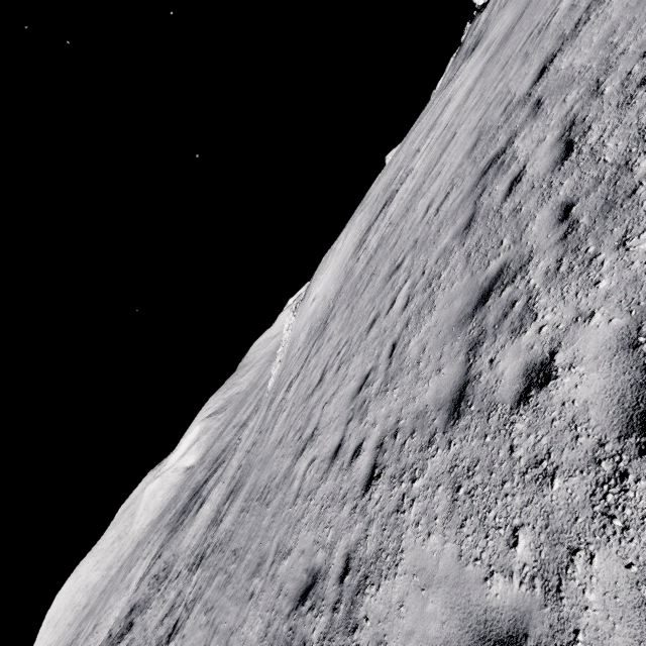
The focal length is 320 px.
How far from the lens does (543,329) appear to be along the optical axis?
11.5 ft

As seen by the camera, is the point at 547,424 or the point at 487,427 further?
the point at 487,427

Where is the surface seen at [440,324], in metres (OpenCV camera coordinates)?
(2.11, 0.03, 5.80)

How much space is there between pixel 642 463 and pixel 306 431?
387 inches

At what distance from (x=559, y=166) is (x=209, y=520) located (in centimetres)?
3158

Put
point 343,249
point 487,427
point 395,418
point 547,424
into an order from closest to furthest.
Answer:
point 547,424, point 487,427, point 395,418, point 343,249

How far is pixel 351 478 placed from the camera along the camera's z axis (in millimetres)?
6148

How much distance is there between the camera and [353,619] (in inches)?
163

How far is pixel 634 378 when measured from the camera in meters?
2.45

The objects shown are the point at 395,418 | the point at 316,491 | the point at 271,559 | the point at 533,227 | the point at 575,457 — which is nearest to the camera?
the point at 575,457

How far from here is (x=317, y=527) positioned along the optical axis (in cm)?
654

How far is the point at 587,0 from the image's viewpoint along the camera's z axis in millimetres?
6863

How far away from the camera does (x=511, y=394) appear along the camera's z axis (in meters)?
3.49

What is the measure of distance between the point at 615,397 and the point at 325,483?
6.06m

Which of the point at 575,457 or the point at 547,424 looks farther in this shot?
the point at 547,424

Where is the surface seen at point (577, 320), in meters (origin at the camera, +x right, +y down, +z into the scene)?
(2.48, -0.02, 3.15)

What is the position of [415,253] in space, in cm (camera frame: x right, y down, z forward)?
(267, -200, 933)

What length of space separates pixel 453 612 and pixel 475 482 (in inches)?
44.1

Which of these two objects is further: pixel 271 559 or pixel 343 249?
pixel 343 249

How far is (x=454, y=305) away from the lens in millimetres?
5648

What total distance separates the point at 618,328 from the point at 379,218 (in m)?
18.5

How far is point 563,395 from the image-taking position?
291 cm

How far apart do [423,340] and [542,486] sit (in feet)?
11.8
